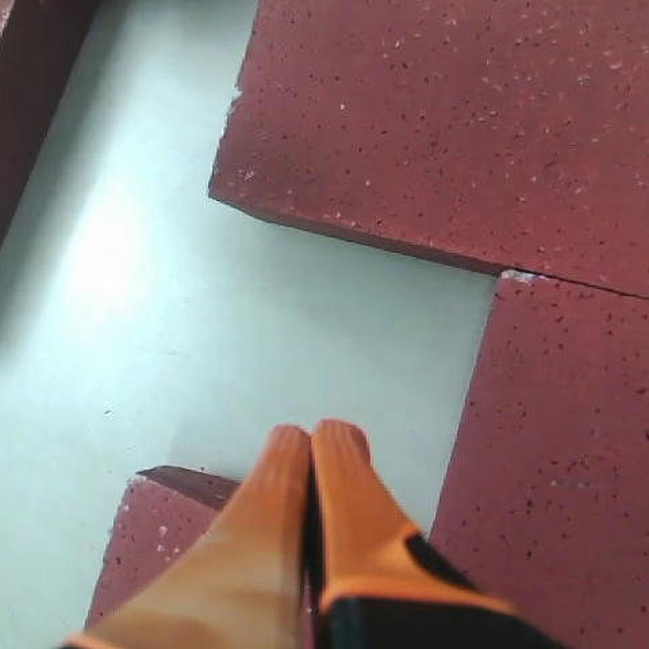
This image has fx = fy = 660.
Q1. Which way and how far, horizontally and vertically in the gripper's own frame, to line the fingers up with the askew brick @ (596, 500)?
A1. Move 8.9 cm to the right and 6.1 cm down.

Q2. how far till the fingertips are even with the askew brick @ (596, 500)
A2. Approx. 7.2 cm.

